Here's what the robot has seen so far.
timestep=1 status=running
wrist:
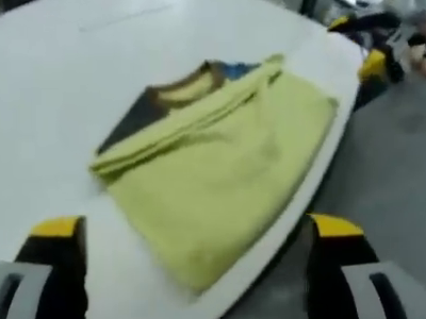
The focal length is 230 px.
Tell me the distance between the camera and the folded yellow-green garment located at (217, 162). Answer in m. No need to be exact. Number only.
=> 0.25
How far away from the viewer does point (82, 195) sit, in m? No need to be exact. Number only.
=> 0.21
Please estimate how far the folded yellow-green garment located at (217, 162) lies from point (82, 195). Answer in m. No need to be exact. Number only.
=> 0.15
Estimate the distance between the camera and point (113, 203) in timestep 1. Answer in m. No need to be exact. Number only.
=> 0.21
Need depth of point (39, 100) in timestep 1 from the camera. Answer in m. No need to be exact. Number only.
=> 0.27
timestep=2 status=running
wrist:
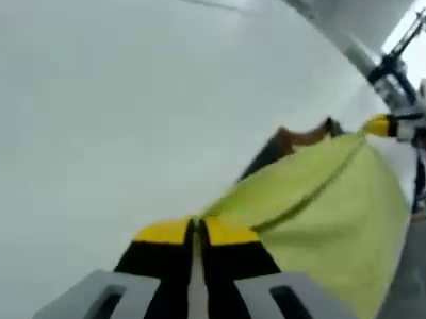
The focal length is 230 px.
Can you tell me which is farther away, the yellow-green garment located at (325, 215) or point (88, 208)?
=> yellow-green garment located at (325, 215)
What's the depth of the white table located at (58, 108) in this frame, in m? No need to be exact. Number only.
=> 0.13
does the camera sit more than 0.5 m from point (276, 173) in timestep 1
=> No
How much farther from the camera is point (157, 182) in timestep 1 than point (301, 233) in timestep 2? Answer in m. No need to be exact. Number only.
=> 0.06
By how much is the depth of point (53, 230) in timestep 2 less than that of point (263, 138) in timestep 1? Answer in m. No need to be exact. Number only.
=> 0.18
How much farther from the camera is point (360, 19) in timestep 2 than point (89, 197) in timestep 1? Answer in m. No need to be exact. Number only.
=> 3.00
